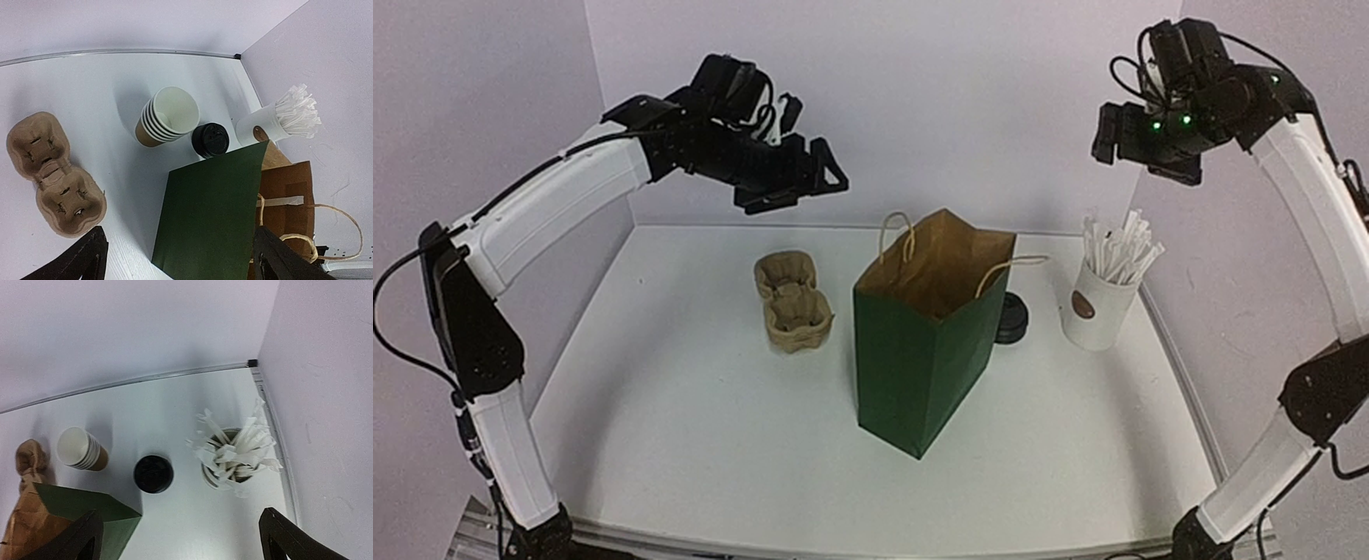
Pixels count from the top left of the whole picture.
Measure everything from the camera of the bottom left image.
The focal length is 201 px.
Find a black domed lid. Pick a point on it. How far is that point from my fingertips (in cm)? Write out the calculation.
Where the fingertips would meet: pixel (180, 522), depth ≈ 9.3 cm
Black domed lid: pixel (153, 473), depth ≈ 44.4 cm
Forward = object depth - fingertip depth = 44.4 - 9.3 = 35.1 cm
Right of the fingertips ≈ -6.5 cm
Down from the fingertips ≈ 6.9 cm
Total distance = √(forward² + right² + down²) = √(35.1² + (-6.5)² + 6.9²) = 36.4 cm
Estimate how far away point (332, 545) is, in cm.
27.6
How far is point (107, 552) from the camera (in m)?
0.308
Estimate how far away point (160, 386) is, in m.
0.588
